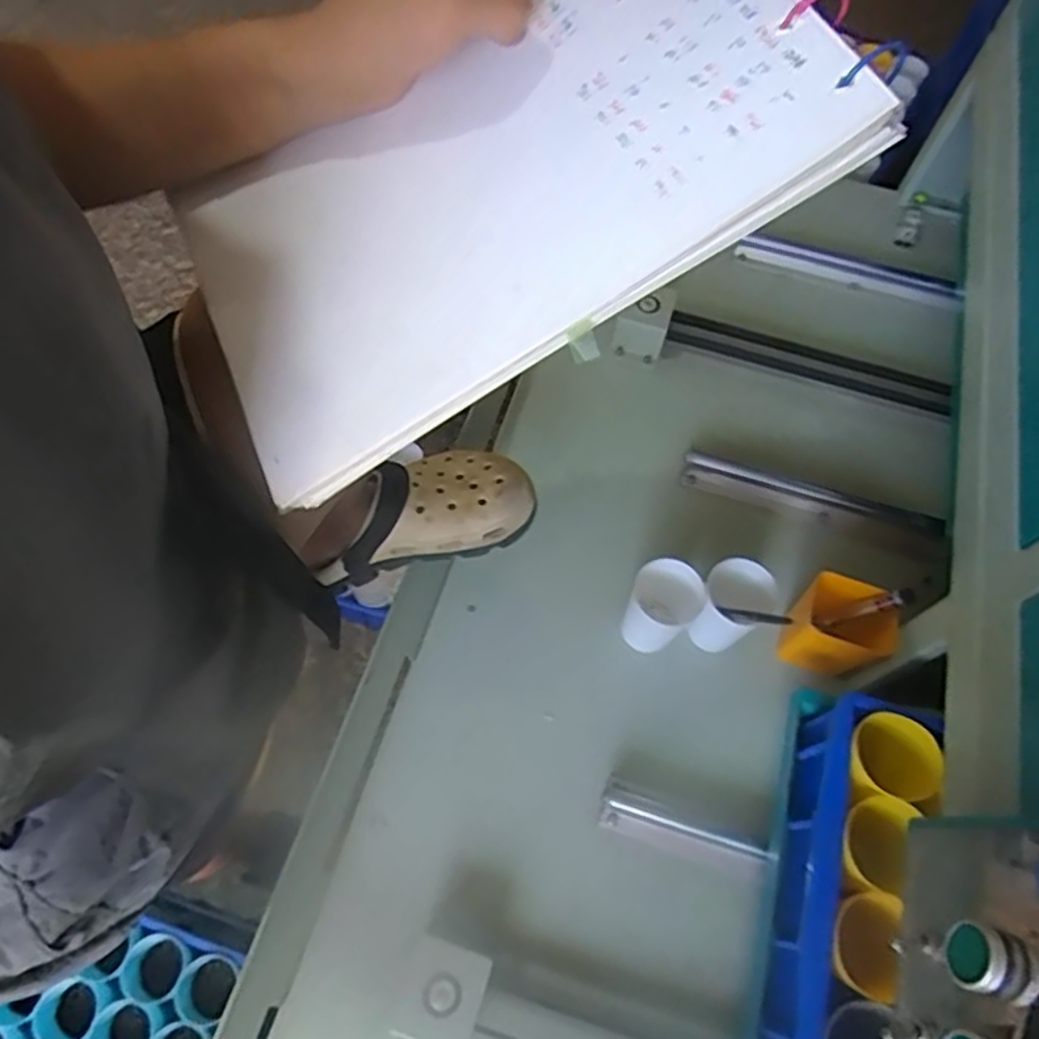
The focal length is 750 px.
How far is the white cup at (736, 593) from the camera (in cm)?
71.3
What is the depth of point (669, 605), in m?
0.68
